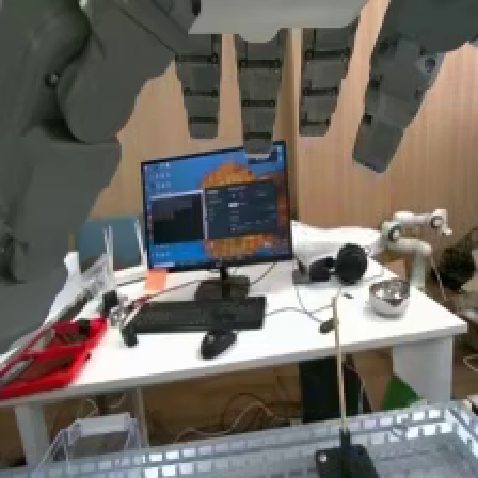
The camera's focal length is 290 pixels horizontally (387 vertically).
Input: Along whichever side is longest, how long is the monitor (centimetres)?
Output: 53.7 cm.
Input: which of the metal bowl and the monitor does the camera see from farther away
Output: The monitor.
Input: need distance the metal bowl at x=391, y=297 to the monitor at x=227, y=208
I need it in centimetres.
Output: 58.0 cm.
